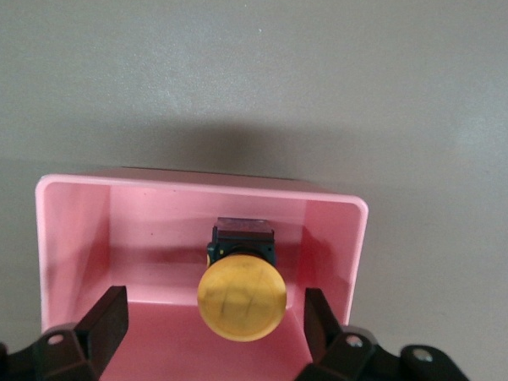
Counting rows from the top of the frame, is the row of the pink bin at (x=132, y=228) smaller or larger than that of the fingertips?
Smaller

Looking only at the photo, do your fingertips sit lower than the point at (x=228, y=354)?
No

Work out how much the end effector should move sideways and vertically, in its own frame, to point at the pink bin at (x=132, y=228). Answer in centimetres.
Left: 5.9 cm, then up: 2.2 cm

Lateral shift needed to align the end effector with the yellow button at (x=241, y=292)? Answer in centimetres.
Right: 1.1 cm

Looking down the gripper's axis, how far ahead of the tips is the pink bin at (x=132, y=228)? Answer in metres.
About 0.052 m

